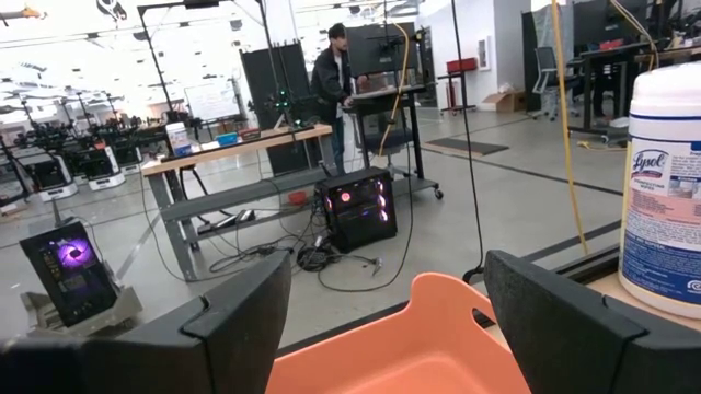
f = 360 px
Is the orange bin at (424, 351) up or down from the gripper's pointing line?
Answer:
It's down in the gripper's frame.
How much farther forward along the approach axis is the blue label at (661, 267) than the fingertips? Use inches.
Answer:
5.6 inches forward.
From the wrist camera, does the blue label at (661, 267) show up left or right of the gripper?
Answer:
Pretty sure it's right.
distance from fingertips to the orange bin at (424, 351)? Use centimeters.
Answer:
24.9 centimeters away.
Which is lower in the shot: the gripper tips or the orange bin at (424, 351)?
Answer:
The orange bin at (424, 351) is lower in the shot.
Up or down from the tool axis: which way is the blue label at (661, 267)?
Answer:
Shift down.
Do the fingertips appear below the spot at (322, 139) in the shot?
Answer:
Yes.
